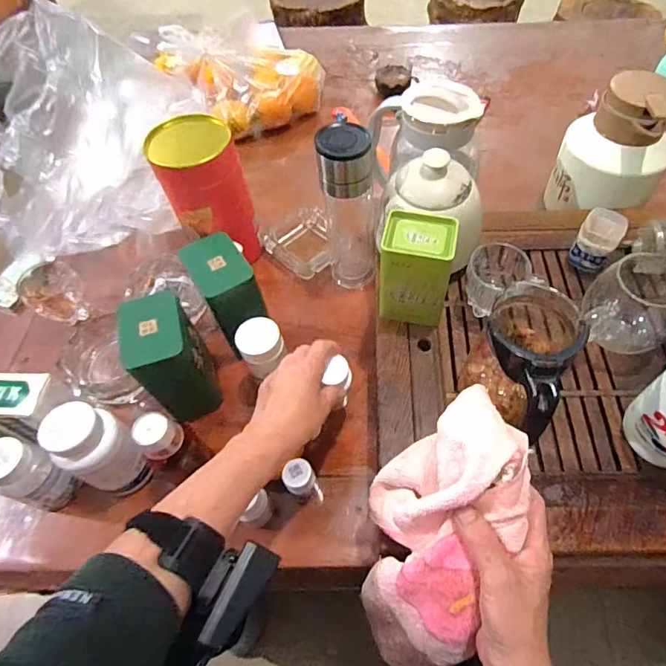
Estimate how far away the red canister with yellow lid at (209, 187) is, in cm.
63.6
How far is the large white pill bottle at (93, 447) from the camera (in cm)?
47.8
